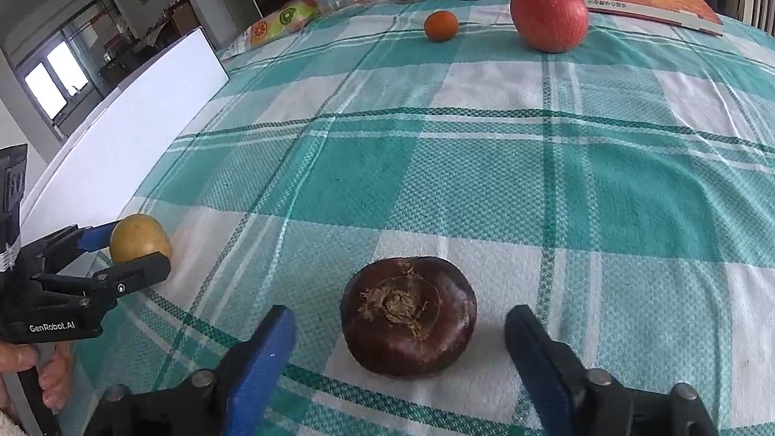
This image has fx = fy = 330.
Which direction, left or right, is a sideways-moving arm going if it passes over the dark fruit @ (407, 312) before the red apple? right
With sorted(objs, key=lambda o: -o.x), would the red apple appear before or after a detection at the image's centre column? before
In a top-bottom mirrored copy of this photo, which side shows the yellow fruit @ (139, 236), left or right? left
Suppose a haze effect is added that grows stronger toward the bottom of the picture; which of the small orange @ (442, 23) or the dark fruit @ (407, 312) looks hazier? the dark fruit
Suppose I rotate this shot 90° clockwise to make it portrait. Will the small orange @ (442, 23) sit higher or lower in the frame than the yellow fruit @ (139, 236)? lower
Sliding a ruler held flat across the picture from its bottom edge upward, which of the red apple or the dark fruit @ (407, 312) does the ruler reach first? the dark fruit
